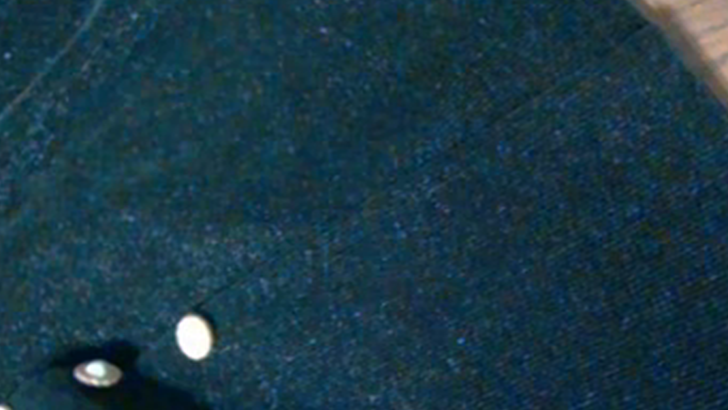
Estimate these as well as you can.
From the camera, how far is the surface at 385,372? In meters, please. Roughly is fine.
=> 0.33
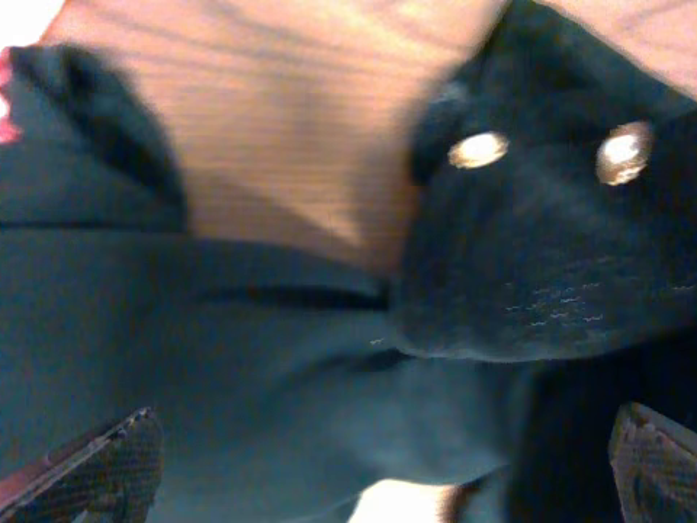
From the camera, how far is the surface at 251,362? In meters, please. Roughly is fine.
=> 0.25
